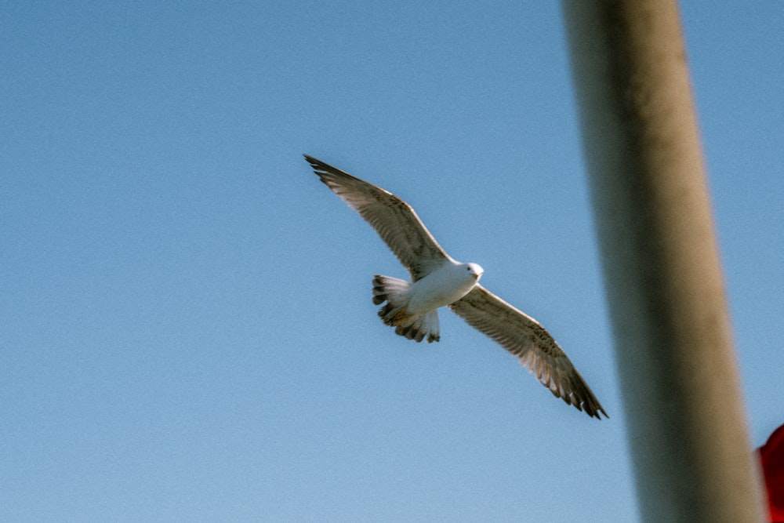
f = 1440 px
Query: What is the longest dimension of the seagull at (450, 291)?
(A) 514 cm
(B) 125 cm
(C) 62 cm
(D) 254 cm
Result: B
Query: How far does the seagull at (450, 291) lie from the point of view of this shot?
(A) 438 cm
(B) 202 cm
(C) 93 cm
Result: A
